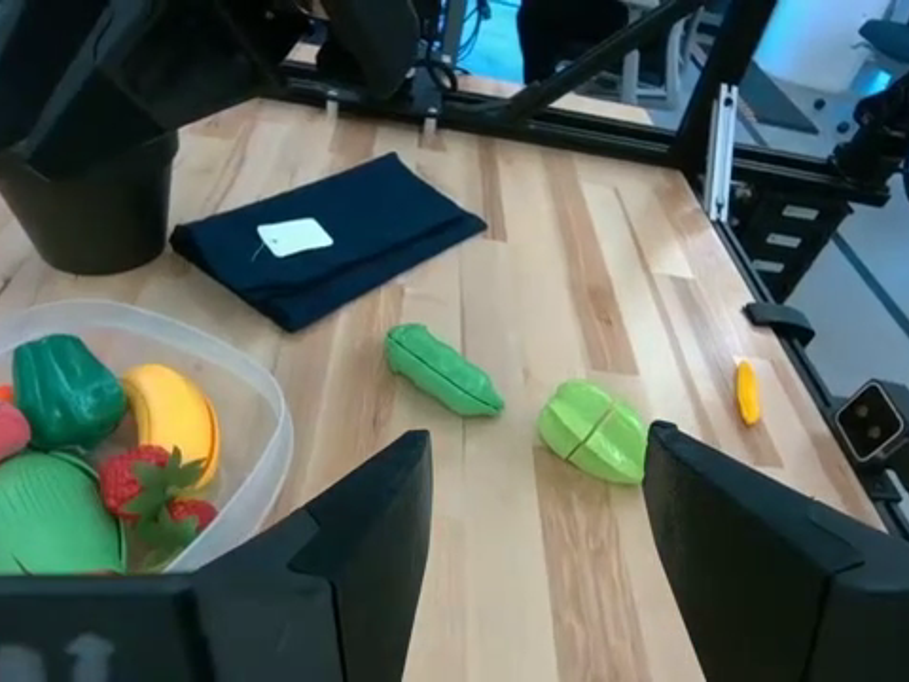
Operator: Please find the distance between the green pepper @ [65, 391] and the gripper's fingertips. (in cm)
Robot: 26.6 centimeters
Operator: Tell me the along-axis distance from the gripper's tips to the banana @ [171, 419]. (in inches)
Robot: 6.9 inches
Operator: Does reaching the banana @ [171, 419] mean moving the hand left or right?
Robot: Left
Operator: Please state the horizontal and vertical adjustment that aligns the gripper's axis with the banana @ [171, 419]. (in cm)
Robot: 16.2 centimeters left, then 8.1 centimeters down
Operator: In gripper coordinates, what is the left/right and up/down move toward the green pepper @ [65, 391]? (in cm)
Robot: 20.2 centimeters left, then 6.0 centimeters down
